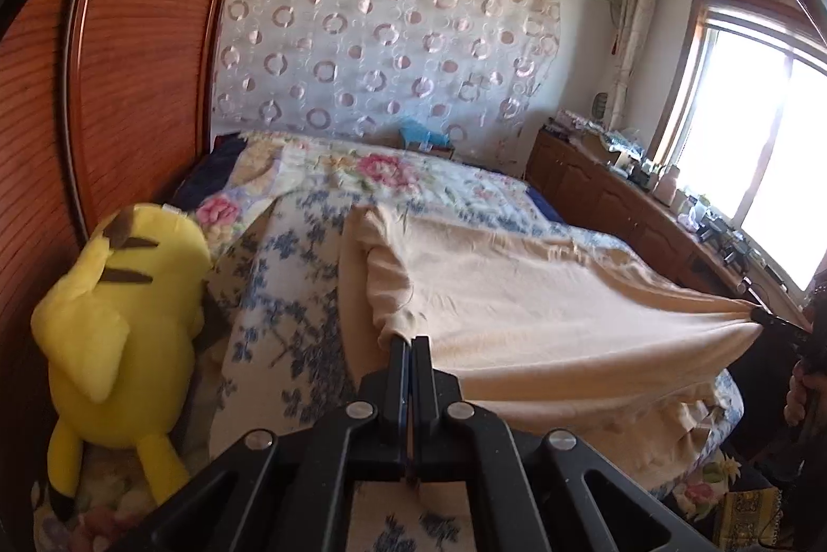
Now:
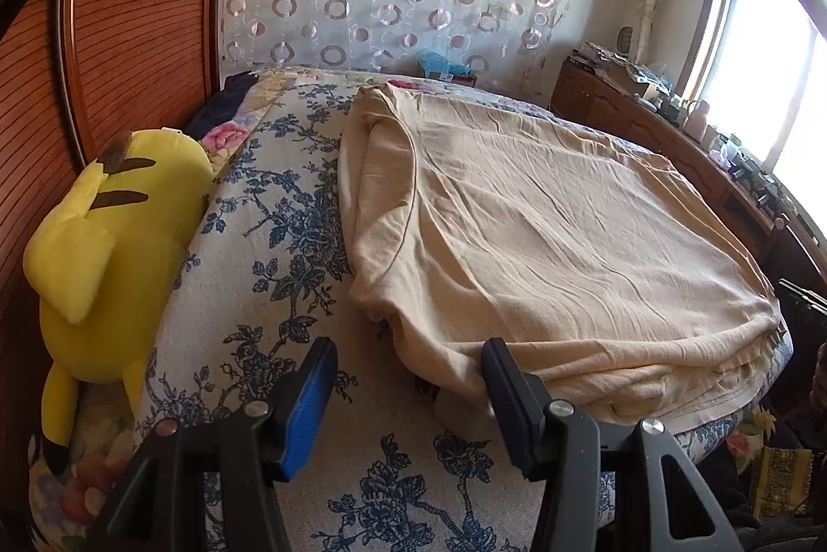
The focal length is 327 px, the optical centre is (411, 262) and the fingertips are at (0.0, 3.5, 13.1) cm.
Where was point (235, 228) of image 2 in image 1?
[260, 359]
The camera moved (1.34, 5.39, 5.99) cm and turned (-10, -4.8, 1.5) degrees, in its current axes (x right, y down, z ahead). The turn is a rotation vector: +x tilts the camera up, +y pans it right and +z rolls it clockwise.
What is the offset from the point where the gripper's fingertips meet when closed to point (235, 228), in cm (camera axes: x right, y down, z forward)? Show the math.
Same point in image 1: (260, 359)
Lens distortion: too large to triangulate
Estimated depth: about 17.2 cm
Right of the camera: about -10.4 cm
Down from the camera: about -2.0 cm
From the fingertips = (right, down, depth) - fingertips = (-10.4, -2.0, 17.2) - (0.0, 3.5, 13.1) = (-10.4, -5.5, 4.1) cm
Between the fingers? no
